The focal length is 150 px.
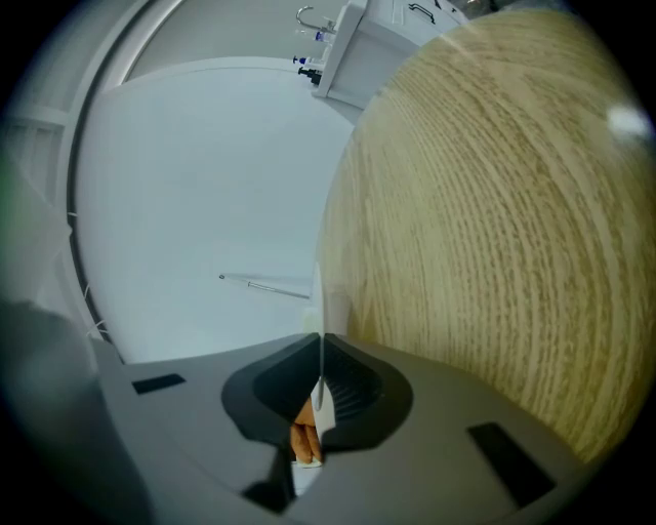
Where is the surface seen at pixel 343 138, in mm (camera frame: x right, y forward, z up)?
(82, 653, 598)

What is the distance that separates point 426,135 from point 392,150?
0.046m

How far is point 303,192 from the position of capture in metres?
0.708

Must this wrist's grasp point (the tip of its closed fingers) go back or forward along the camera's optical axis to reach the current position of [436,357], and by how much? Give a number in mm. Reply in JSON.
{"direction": "back", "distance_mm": 46}

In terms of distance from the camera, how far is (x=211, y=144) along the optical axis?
53.5 centimetres

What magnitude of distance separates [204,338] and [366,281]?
127.9 cm

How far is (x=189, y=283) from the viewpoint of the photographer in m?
0.725

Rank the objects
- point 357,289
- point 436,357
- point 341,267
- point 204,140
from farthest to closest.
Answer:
1. point 204,140
2. point 341,267
3. point 357,289
4. point 436,357

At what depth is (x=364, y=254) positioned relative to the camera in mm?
155

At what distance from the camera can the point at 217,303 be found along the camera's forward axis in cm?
79.8

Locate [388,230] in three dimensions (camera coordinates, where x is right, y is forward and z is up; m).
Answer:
(0.049, 0.118, 0.023)

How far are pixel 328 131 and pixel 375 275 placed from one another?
80.8cm

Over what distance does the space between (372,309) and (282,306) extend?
0.850m

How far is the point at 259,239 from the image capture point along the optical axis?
73.8 centimetres

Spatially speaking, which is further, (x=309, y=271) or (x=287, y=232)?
(x=309, y=271)

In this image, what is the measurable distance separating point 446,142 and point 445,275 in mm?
74

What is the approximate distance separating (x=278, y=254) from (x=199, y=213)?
1.517 feet

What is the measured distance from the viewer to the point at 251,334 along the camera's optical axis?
91.3 cm

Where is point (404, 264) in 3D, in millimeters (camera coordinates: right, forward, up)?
(51, 96, -3)

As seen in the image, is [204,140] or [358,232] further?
[204,140]

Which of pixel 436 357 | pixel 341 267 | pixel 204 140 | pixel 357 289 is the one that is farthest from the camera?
pixel 204 140

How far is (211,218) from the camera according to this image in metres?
0.654

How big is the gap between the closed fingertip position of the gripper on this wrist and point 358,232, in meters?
0.120

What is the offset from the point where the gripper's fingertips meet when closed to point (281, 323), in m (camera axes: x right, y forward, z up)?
(-0.285, 0.818, -0.354)

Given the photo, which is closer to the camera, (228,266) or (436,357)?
(436,357)

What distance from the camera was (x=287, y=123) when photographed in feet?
1.908

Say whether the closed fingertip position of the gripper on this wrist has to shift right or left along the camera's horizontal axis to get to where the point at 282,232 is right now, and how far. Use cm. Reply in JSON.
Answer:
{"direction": "left", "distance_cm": 21.7}
